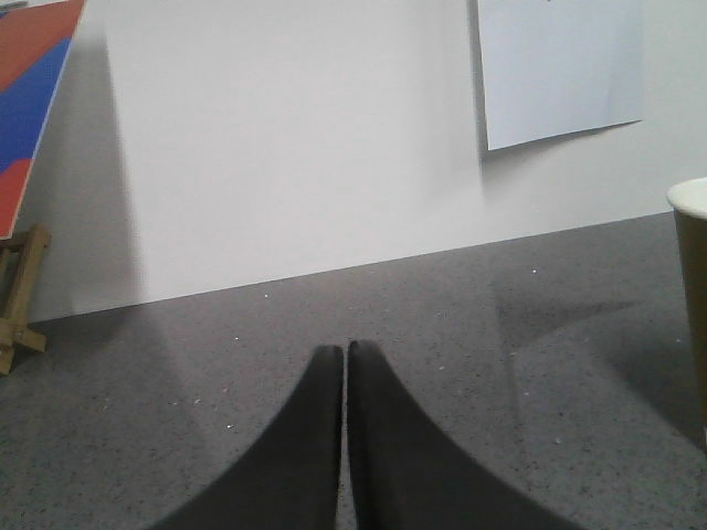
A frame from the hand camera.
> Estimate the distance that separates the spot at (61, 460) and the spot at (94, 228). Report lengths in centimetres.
about 35.4 cm
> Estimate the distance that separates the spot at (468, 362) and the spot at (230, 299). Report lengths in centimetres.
about 33.1 cm
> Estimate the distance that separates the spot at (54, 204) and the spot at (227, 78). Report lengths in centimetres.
about 25.5 cm
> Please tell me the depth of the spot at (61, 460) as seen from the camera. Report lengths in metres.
about 0.370 m
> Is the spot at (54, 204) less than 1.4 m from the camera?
yes
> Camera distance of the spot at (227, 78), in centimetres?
about 62.3 cm
